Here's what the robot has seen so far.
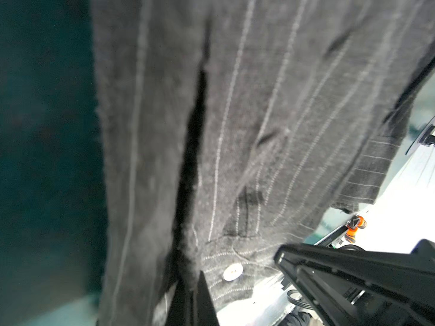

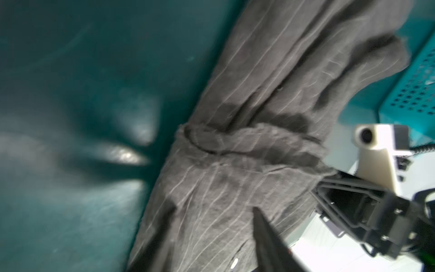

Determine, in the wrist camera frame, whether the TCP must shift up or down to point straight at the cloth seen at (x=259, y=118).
up
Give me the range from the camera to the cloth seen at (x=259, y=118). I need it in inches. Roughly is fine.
about 4 inches
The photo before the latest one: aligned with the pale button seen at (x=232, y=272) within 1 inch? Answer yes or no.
no
